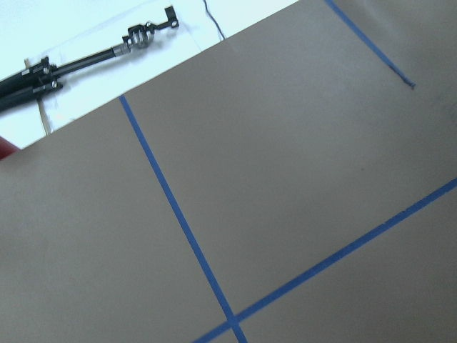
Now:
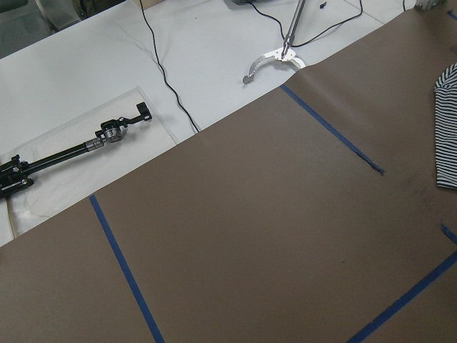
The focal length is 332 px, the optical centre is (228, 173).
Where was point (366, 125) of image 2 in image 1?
[404, 37]
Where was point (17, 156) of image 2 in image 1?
[47, 58]
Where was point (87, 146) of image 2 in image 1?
[114, 51]
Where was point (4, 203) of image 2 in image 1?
[36, 104]
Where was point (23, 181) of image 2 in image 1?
[53, 84]
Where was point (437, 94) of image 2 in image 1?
out of view
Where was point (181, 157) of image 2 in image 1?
[209, 62]
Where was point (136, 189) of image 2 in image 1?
[164, 91]
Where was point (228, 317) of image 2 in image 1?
[248, 211]
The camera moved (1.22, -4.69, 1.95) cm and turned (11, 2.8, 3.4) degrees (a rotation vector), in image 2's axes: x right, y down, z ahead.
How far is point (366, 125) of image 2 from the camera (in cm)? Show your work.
Same point in image 1: (404, 37)
Lens distortion: small
Corrected for the turn = (404, 37) rotated by (-11, -2.8, -3.4) degrees = (368, 100)
Disparity in y = 100 - 125 = -25 px
Pixels from centre = 100 - 173 = -73 px
Depth = (focal length * move down - pixels from centre * move ahead) / disparity = (332 * (-4.69) - (-73) * 1.95) / (-25) = (-1557.08 - (-142.35)) / (-25) = -1414.73 / (-25) = 56.6 cm
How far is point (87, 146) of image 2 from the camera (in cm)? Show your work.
Same point in image 1: (114, 51)
Lens distortion: small
Corrected for the turn = (114, 51) rotated by (-11, -2.8, -3.4) degrees = (96, 125)
Disparity in y = 125 - 146 = -21 px
Pixels from centre = 125 - 173 = -48 px
Depth = (focal length * move down - pixels from centre * move ahead) / disparity = (332 * (-4.69) - (-48) * 1.95) / (-21) = (-1557.08 - (-93.6)) / (-21) = -1463.48 / (-21) = 69.7 cm
